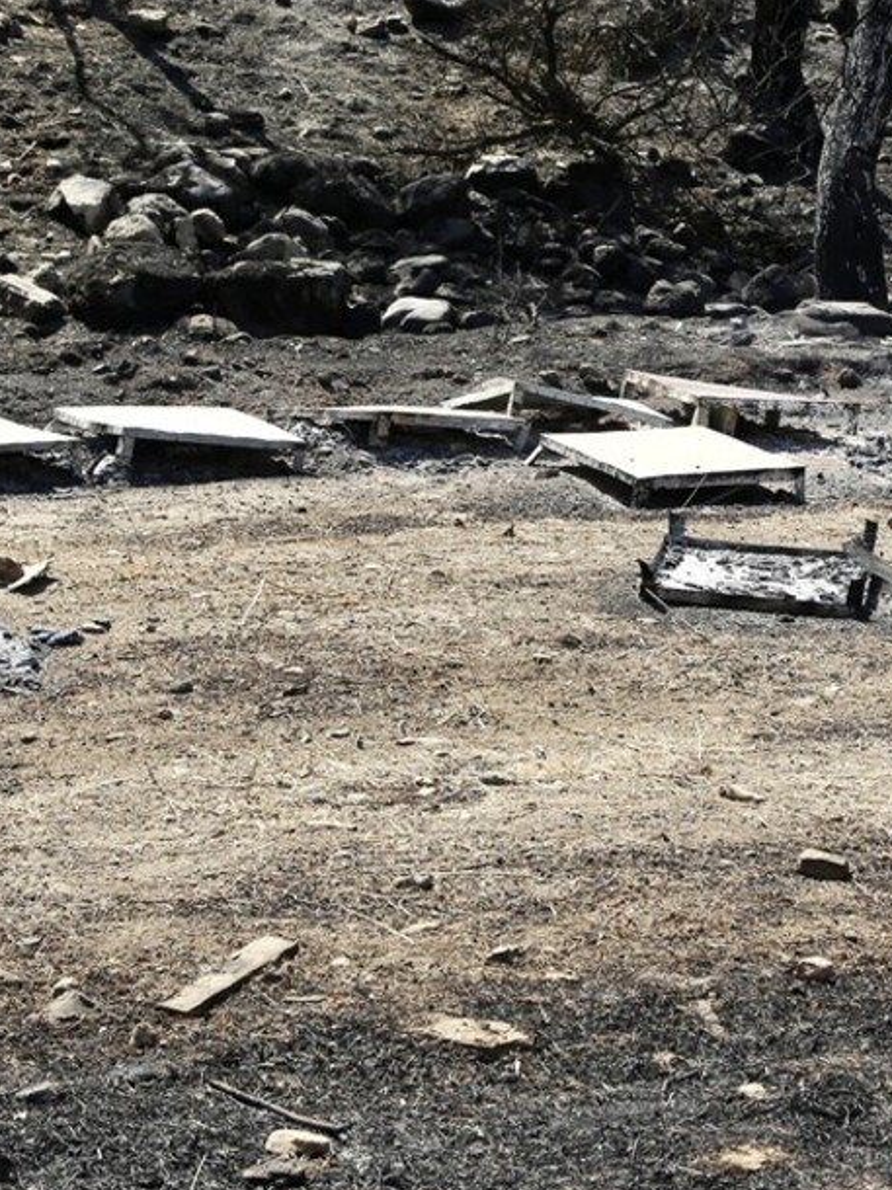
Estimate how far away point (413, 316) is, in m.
11.887
